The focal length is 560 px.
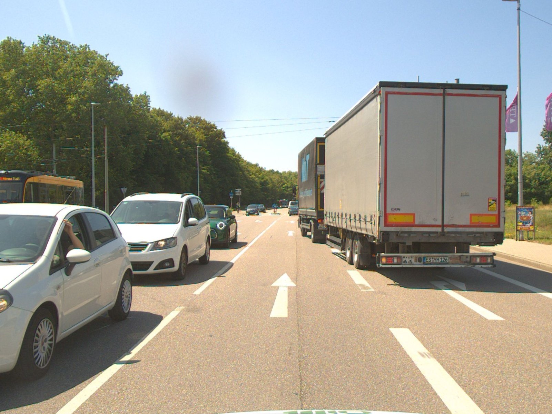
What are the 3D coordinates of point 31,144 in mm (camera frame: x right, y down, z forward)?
(-30147, -7430, 70024)

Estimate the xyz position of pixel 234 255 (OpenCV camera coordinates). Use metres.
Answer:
(-1.24, 1.37, 16.68)

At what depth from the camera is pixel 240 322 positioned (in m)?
7.37

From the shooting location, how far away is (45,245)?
6.29 metres

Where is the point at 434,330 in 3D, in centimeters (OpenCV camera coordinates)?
(200, 150, 700)

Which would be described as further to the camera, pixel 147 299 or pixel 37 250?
pixel 147 299

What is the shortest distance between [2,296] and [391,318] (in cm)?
492

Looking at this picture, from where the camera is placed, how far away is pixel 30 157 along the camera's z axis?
2721 inches

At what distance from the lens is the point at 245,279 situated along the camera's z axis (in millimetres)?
11329

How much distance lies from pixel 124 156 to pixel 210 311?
71.2m

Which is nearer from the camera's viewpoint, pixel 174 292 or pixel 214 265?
pixel 174 292

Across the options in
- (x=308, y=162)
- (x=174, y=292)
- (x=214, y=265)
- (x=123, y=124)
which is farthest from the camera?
(x=123, y=124)

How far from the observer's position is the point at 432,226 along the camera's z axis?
10.2 meters

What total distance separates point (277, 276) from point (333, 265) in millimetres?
2335

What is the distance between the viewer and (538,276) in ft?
39.3

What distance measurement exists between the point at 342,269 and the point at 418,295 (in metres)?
3.66

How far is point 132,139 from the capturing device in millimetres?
79676

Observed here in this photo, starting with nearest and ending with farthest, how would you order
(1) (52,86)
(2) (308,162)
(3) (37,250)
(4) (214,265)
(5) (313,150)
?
(3) (37,250), (4) (214,265), (5) (313,150), (2) (308,162), (1) (52,86)

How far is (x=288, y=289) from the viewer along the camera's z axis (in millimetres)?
10111

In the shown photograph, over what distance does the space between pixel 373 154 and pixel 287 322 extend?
4.82 metres

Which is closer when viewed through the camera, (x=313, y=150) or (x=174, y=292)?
(x=174, y=292)

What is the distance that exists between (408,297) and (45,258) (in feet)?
19.8

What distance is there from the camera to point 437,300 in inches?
359
